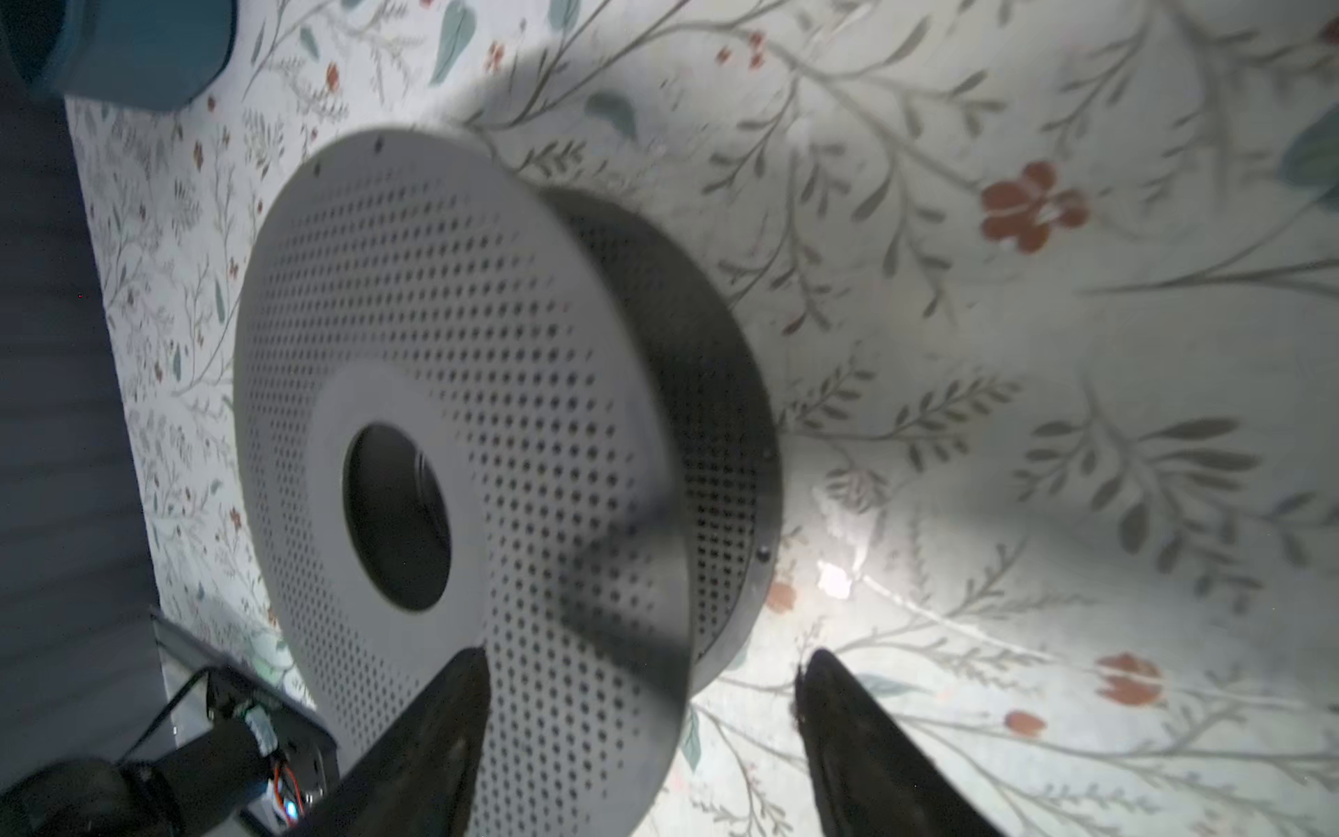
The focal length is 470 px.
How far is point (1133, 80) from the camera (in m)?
0.096
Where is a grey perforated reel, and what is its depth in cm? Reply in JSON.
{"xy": [509, 463], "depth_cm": 10.7}
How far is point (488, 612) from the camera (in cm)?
11.3
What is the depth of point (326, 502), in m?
0.140
